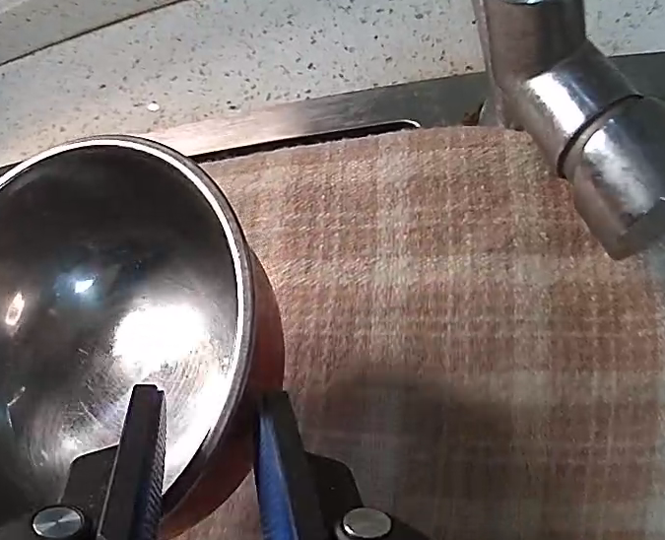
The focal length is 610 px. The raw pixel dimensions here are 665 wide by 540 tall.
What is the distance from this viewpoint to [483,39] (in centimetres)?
17.8

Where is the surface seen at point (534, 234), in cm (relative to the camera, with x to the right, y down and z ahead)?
(6.9, -1.1, 19.7)

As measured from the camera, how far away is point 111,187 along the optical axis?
156mm

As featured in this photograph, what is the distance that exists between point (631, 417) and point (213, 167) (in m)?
0.191

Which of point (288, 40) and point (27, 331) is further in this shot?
point (288, 40)

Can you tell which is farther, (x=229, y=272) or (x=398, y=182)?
(x=398, y=182)

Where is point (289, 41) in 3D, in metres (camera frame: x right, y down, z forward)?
(-0.019, -0.118, 0.299)

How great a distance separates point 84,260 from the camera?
0.561ft

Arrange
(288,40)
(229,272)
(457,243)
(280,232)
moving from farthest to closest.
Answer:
(288,40) → (280,232) → (457,243) → (229,272)

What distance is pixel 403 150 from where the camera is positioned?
222mm

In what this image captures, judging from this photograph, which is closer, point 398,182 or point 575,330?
point 575,330

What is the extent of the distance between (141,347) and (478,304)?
107 mm

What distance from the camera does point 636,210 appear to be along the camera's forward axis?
0.150 m

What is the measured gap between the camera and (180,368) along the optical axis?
160mm

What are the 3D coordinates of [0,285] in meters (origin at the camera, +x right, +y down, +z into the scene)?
(-0.100, 0.005, 0.165)

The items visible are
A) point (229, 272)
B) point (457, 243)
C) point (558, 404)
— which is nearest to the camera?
point (229, 272)

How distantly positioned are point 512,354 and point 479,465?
0.036m

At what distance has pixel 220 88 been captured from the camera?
30.5 cm

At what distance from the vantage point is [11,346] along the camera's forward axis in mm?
167

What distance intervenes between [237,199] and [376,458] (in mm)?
116

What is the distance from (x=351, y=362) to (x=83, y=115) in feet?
0.781

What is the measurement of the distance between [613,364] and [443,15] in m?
0.182

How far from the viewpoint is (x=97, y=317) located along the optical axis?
175mm
